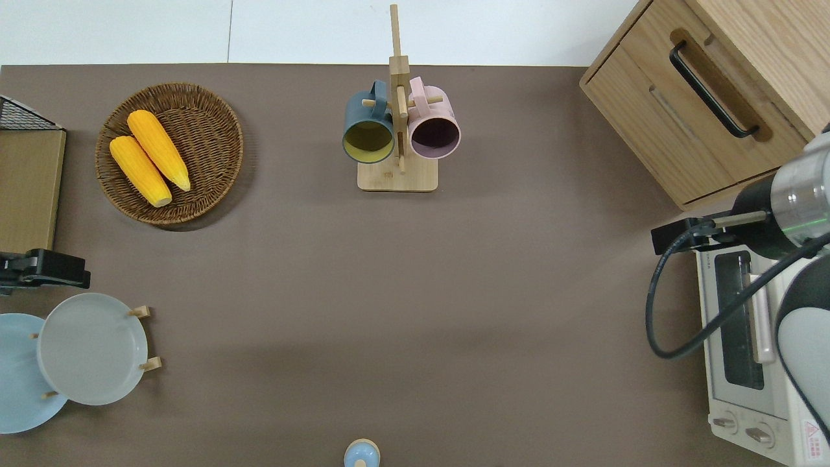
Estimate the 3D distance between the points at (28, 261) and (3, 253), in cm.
2.3
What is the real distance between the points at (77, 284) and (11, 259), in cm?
8.0
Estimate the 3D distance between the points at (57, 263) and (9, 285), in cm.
4.8
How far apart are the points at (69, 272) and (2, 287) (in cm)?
5.5
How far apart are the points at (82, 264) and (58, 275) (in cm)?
3.3
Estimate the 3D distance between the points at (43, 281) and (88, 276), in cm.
5.3
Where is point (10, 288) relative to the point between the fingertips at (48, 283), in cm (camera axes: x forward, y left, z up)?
-0.4, 4.2, -0.6
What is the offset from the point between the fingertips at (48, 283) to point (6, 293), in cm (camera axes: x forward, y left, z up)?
-1.0, 4.1, -1.0
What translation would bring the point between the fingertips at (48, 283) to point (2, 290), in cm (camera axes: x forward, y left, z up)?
-1.4, 4.1, -0.7
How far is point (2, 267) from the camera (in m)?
0.44
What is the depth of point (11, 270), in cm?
44.2
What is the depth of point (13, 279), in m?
0.46
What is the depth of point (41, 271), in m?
0.44
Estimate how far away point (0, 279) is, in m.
0.45
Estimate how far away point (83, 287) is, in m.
0.53
